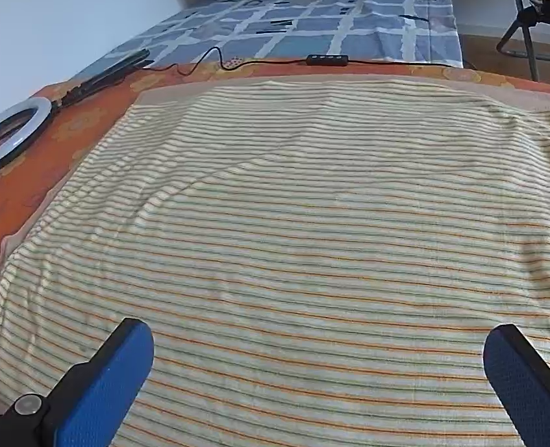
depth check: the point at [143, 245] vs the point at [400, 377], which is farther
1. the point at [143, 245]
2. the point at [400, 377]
1
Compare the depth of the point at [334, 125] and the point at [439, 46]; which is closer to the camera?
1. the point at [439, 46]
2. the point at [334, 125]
2
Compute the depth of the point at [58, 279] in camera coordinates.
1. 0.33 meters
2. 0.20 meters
1
